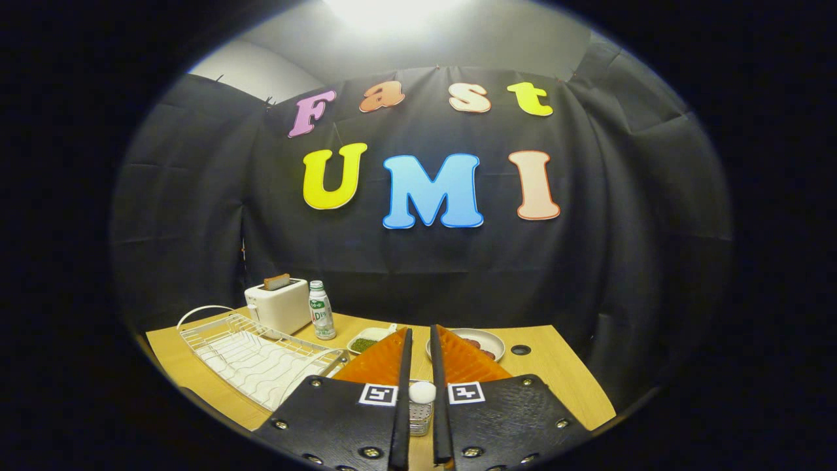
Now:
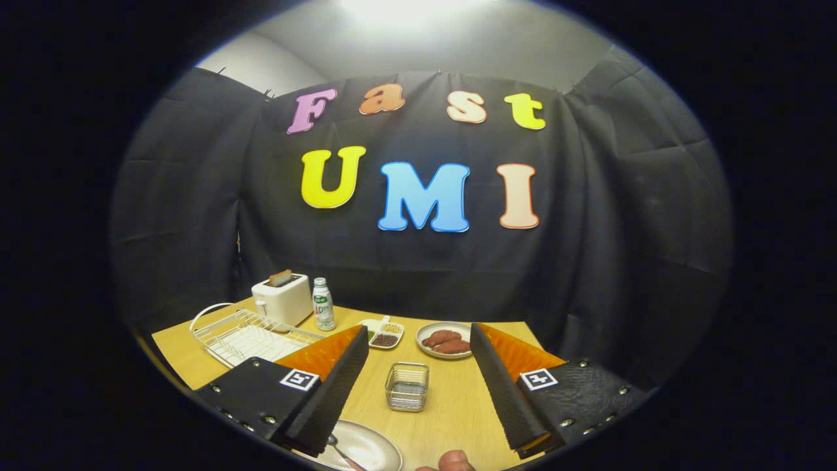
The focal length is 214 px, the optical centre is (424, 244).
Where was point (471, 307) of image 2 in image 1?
[491, 311]
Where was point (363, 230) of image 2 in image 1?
[367, 230]
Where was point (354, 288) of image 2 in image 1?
[360, 294]
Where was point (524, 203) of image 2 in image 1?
[541, 192]
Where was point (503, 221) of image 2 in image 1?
[521, 212]
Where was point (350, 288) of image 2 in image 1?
[355, 293]
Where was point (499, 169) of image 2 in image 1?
[511, 157]
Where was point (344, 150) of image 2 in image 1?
[345, 148]
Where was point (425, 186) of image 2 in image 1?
[432, 178]
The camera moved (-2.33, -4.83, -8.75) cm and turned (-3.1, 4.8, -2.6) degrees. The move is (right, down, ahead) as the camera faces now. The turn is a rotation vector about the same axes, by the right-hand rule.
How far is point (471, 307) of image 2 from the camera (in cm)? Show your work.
Match in image 1: (491, 311)
Lens distortion: too large to triangulate
Depth by eye: about 82.9 cm
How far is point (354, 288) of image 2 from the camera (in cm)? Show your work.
Match in image 1: (360, 294)
Lens distortion: too large to triangulate
Depth by eye: about 84.4 cm
